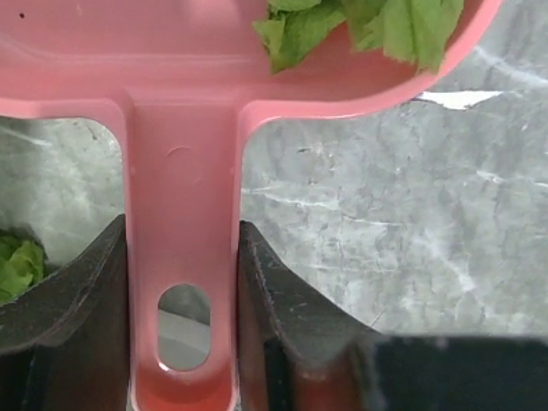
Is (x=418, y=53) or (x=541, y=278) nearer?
(x=418, y=53)

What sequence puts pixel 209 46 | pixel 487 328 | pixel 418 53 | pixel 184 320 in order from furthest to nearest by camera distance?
pixel 487 328 → pixel 184 320 → pixel 209 46 → pixel 418 53

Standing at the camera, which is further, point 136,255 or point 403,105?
point 403,105

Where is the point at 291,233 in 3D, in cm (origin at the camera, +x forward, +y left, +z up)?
(20.4, -0.6, -1.0)

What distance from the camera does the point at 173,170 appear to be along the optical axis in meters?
0.12

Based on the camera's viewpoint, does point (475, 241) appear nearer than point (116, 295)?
No

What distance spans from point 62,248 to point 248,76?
0.340 feet

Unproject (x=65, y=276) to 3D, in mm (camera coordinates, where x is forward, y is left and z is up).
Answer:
(97, 38, -13)

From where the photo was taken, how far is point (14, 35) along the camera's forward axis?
141 millimetres

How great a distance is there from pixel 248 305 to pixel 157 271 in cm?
3.9

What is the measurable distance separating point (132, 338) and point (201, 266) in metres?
0.02

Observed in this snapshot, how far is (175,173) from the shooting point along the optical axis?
119 millimetres

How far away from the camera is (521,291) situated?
23.8 cm

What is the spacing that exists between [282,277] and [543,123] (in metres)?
0.13

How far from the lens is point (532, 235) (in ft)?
0.72

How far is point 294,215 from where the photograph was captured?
0.20 metres

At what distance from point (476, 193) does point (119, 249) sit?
0.456ft

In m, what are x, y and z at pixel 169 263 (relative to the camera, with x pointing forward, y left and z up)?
(0.127, 0.025, -0.014)

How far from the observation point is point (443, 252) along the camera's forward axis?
8.63 inches

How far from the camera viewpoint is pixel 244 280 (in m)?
0.10

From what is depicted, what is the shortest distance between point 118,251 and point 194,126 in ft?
0.10

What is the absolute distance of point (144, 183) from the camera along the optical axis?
119mm

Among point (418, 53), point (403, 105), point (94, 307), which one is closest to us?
point (94, 307)
